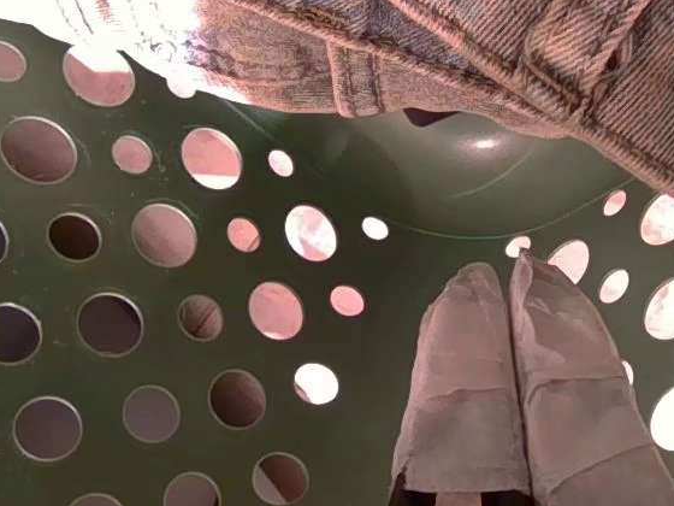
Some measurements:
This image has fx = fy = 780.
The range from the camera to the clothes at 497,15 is 0.106 meters.
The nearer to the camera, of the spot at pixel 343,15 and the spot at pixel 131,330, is the spot at pixel 343,15.
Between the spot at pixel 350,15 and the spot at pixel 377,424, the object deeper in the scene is the spot at pixel 377,424.
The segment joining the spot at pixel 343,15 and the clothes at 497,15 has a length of 0.046 meters.
